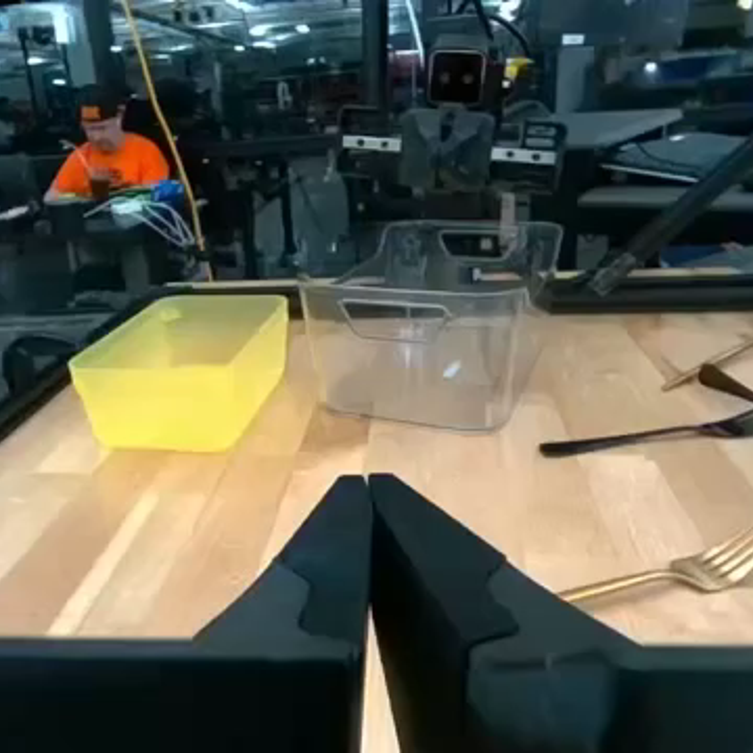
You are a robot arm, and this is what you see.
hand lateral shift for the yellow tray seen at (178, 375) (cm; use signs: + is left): 9.3
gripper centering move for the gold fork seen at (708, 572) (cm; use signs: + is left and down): [-19.3, 14.7]
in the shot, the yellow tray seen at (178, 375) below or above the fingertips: above
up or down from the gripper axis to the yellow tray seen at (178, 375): down
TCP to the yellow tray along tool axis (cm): 34.3
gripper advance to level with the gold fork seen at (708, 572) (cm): 18.7
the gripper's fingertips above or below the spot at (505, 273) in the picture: below
